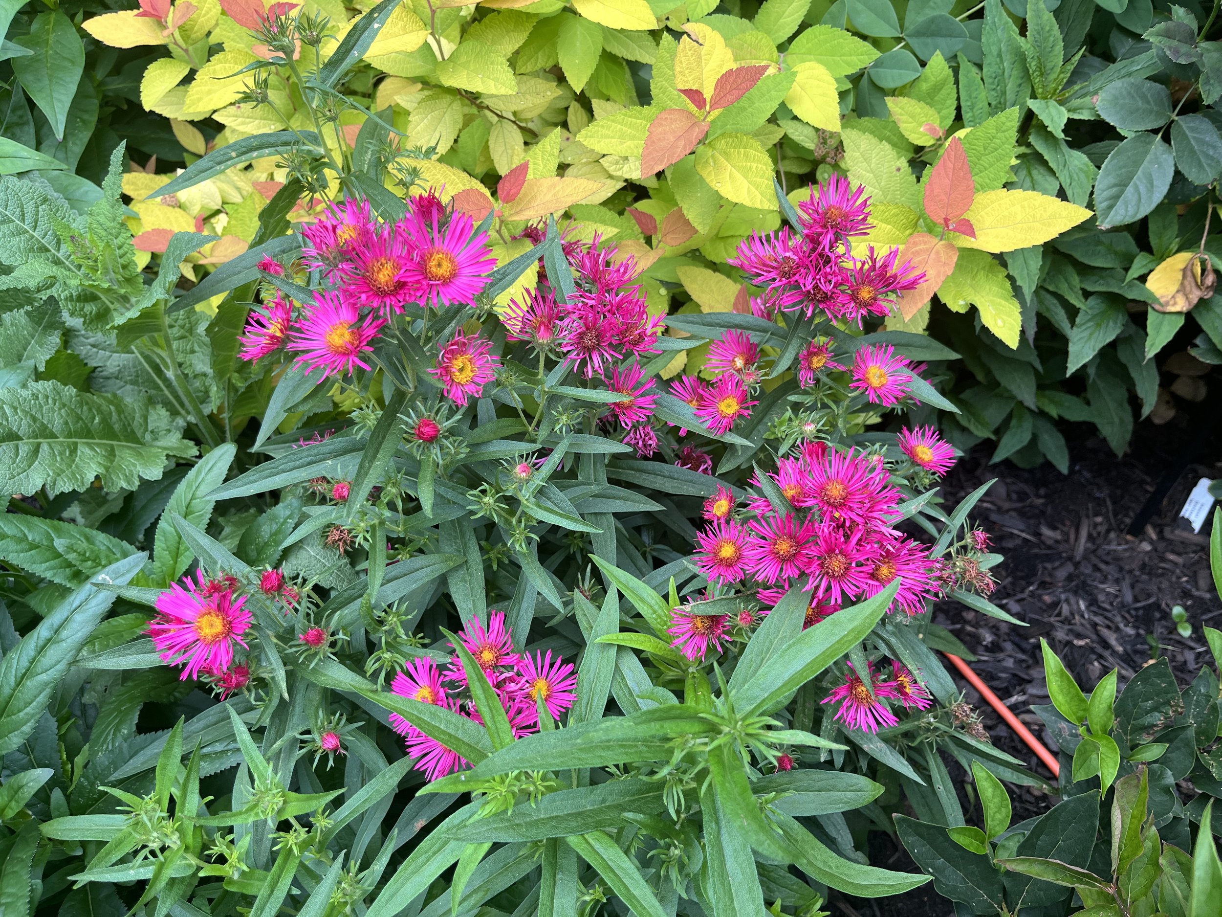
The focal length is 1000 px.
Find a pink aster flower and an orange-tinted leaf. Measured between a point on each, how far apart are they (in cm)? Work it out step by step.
Pink aster flower: at (198, 627), depth ≈ 40.4 cm
Orange-tinted leaf: at (949, 186), depth ≈ 52.0 cm
Difference across the image ≈ 40.3 cm
Depth difference = 52.0 - 40.4 = 11.6 cm
Total distance = √(difference across the image² + depth difference²) = √(40.3² + 11.6²) = 41.9 cm
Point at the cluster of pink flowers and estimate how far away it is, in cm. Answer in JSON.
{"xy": [370, 281], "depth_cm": 37.3}
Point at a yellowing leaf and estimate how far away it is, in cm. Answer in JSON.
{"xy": [1017, 220], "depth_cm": 53.8}
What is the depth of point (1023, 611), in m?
0.72
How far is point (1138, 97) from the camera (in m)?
0.58
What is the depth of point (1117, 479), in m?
0.79
